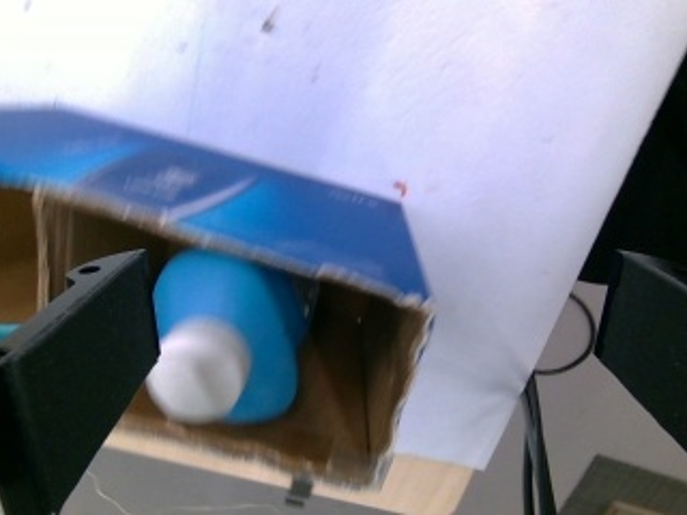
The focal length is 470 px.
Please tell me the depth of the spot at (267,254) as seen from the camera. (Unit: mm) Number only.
168
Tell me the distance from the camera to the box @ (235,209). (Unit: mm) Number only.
203
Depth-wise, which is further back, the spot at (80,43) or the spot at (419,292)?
spot at (80,43)
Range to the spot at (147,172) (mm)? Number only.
217
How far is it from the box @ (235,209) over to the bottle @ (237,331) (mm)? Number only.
61
